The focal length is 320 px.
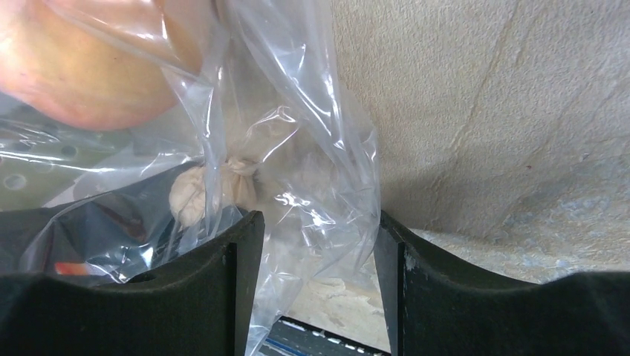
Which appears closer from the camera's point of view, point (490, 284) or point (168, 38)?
point (490, 284)

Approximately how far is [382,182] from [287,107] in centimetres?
5.0

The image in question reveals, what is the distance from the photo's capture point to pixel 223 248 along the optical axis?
9.5 cm

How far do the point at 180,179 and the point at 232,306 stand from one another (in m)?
0.10

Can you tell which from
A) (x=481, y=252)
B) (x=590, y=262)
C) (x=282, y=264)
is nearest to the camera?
(x=590, y=262)

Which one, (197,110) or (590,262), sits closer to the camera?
(590,262)

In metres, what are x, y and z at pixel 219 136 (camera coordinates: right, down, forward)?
(-0.050, -0.023, 0.157)

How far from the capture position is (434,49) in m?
0.09

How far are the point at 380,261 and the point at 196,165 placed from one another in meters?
0.11

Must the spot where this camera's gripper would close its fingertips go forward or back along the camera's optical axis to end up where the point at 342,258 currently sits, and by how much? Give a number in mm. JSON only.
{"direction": "forward", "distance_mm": 35}

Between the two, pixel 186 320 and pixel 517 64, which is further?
pixel 517 64

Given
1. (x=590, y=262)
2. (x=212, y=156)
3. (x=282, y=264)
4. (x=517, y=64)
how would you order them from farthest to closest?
(x=282, y=264) > (x=212, y=156) > (x=590, y=262) > (x=517, y=64)

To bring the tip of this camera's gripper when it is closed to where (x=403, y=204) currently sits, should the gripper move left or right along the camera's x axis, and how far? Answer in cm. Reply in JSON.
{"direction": "right", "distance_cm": 3.7}

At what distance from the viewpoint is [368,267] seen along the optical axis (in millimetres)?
182

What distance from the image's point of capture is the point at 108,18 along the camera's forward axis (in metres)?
0.11

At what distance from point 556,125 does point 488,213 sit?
0.133 feet

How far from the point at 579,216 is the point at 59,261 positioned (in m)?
0.24

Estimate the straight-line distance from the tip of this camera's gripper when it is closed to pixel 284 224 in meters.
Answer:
0.03

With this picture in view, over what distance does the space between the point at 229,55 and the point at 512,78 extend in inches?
3.87

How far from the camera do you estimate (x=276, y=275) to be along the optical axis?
217 millimetres

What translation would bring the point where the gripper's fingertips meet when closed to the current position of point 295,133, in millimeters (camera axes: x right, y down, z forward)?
(-9, -37, -12)

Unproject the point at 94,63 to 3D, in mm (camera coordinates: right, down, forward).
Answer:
(-78, -41, 110)

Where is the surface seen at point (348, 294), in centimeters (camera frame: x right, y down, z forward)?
(1.8, 7.5, 21.4)

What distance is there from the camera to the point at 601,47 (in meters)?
0.07

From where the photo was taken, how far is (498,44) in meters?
0.08

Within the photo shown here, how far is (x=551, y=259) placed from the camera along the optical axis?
0.383ft

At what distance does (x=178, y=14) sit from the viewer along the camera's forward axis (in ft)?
0.38
